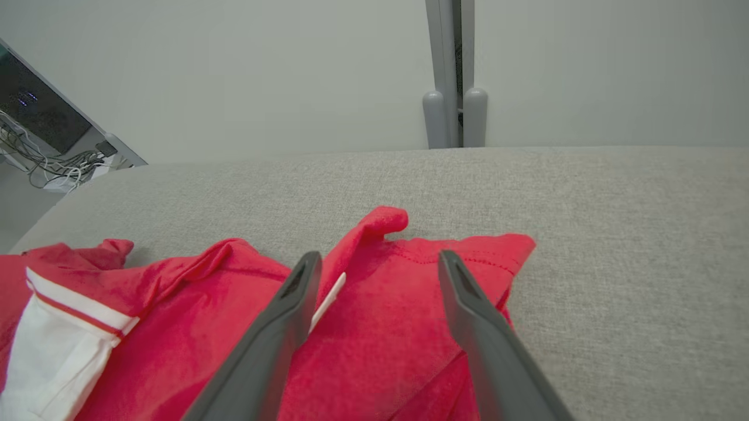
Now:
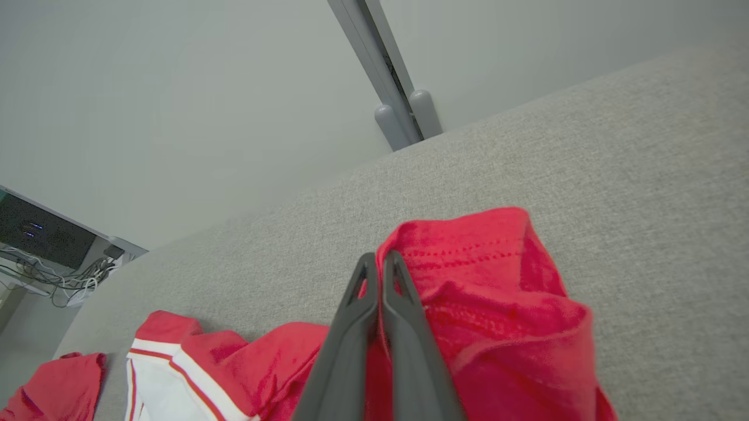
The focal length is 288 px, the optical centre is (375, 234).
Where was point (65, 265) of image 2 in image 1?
[52, 146]
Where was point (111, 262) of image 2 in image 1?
[101, 158]
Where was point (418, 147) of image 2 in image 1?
[474, 153]
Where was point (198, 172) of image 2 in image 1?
[218, 96]
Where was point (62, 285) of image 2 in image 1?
[43, 166]
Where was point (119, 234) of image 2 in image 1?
[118, 134]
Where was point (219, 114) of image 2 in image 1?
[261, 42]
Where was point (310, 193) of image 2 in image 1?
[343, 163]
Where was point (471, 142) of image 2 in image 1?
[540, 171]
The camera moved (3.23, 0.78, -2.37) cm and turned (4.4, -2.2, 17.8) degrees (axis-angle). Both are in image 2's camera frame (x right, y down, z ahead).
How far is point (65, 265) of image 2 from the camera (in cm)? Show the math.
Same point in image 1: (52, 146)
Lens distortion: too large to triangulate
Estimated depth ≈ 152.5 cm
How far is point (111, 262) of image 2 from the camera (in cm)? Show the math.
Same point in image 1: (101, 158)
Lens distortion: too large to triangulate
Estimated depth ≈ 127.5 cm
